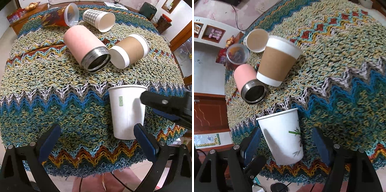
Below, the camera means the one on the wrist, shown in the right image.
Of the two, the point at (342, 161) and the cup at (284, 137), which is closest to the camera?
The point at (342, 161)
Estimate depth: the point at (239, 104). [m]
0.284m
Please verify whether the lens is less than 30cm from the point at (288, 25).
Yes
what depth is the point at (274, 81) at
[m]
0.153m
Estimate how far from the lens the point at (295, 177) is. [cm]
14.5cm
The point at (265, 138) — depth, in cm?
12.4cm
